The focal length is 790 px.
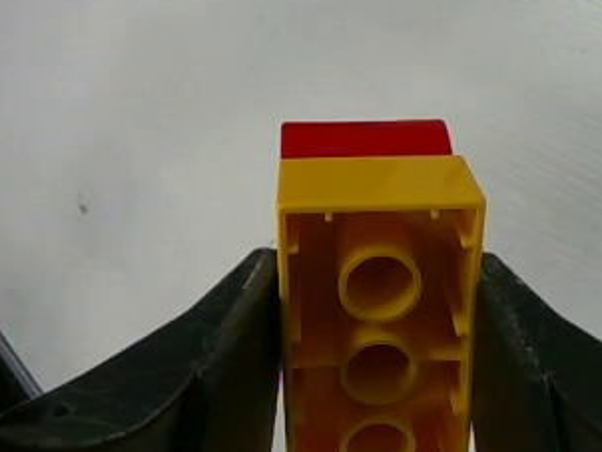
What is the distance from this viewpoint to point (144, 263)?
531 millimetres

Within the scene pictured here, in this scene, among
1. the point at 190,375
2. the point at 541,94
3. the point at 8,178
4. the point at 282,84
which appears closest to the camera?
the point at 190,375

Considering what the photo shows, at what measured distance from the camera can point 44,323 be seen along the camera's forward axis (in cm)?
61.4

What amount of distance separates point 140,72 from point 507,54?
0.289 meters

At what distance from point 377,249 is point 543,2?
10.07 inches

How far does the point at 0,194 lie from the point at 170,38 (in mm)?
242

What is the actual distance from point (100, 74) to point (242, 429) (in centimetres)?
51.7

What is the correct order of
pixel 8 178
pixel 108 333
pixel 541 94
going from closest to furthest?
pixel 541 94, pixel 108 333, pixel 8 178

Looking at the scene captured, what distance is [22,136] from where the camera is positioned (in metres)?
0.660

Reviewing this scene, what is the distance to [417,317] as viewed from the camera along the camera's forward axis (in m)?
0.131

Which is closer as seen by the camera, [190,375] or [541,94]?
[190,375]

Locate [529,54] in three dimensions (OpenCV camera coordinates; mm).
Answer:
(102, -76, 339)

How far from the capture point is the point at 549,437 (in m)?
0.070

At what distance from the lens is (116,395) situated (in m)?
0.084

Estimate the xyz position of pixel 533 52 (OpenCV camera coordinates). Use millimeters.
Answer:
(103, -77, 337)

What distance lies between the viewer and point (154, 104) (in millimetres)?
535

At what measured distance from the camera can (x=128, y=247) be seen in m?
0.545

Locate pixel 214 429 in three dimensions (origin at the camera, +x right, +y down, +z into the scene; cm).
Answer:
(-0.9, 2.2, 8.8)

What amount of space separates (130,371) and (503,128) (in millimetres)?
284

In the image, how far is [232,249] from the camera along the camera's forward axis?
0.471 metres

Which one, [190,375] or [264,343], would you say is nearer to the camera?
[190,375]

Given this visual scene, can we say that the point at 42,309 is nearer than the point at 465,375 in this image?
No
